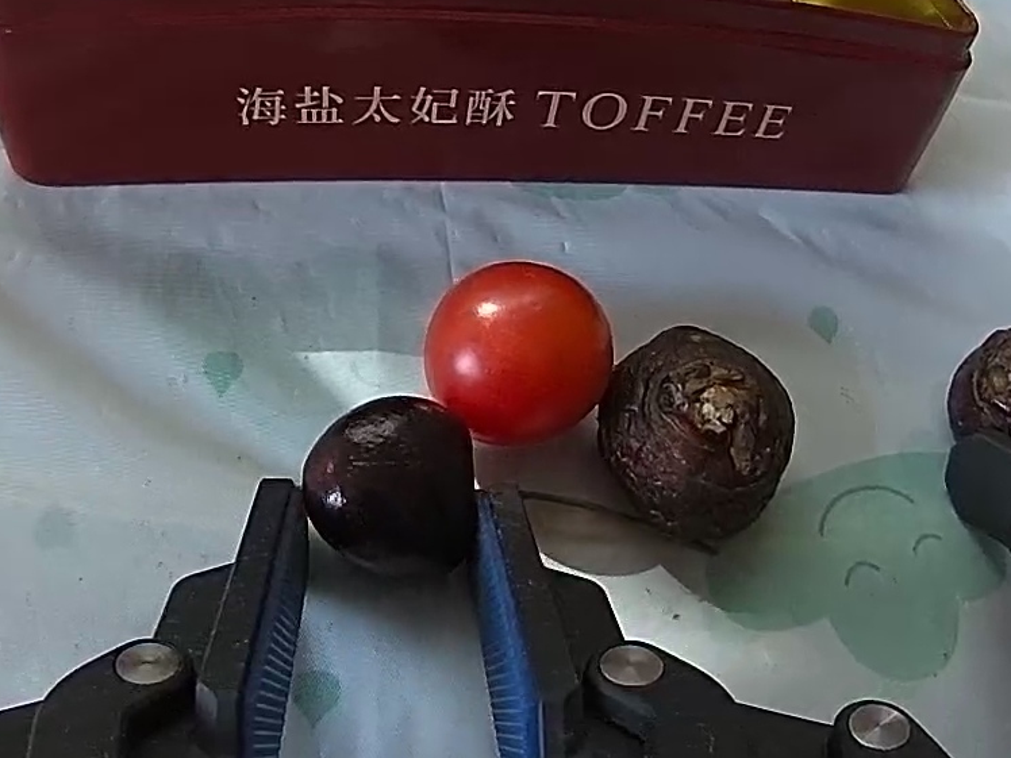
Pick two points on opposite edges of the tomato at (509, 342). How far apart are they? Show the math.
Real size ≈ 2.9 cm
Endpoints: (453, 286), (583, 416)
Size in pixels = √((583 - 453)² + (416 - 286)²) = 184 px
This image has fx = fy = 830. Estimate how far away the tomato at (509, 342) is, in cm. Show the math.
Depth = focal length · real size / size in pixels = 830 · 2.9 / 184 = 13.1 cm
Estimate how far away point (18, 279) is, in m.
0.159
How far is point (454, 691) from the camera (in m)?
0.112
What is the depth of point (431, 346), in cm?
13.3
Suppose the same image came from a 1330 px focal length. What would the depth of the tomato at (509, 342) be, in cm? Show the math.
Depth = focal length · real size / size in pixels = 1330 · 2.9 / 184 = 21.0 cm
